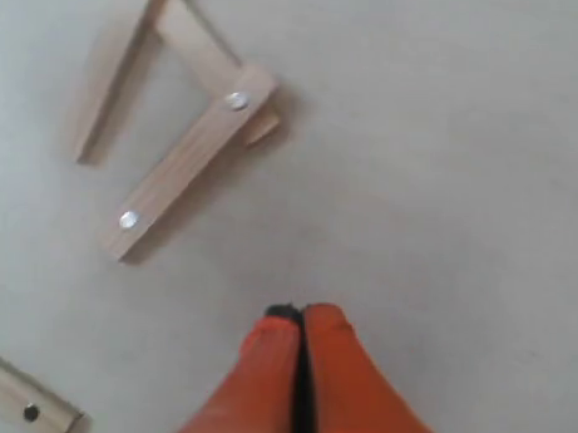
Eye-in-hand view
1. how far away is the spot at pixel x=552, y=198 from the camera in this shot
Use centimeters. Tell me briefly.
Close to 25.5 cm.
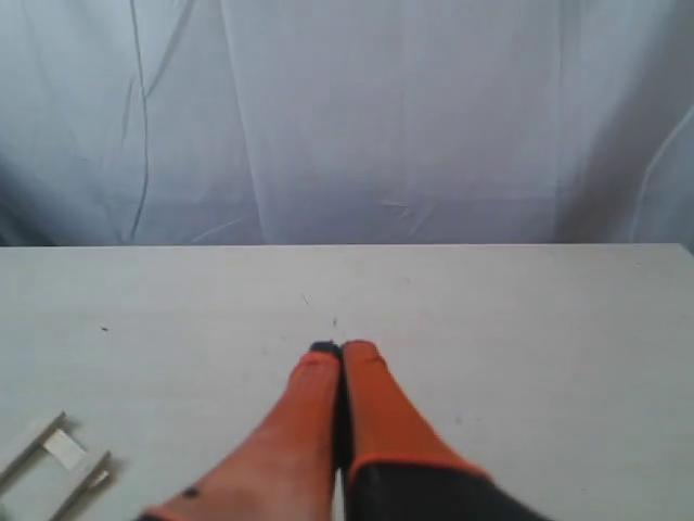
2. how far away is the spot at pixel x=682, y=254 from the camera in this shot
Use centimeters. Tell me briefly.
Close to 67.8 cm.
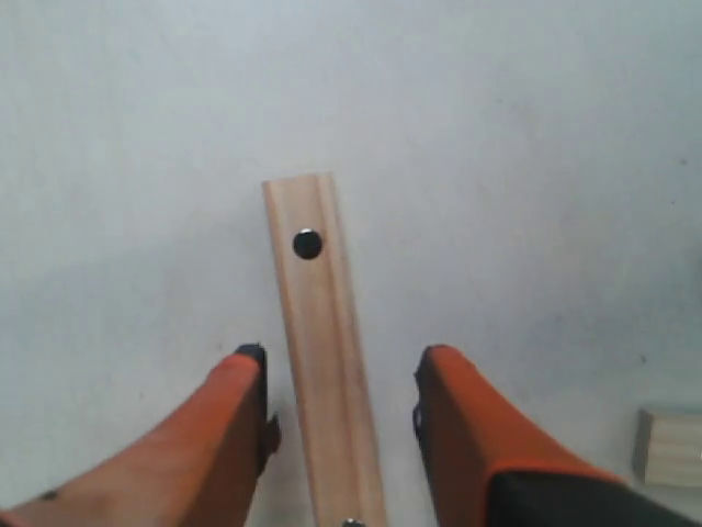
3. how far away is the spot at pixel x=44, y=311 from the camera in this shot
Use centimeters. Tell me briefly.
Close to 14.1 cm.
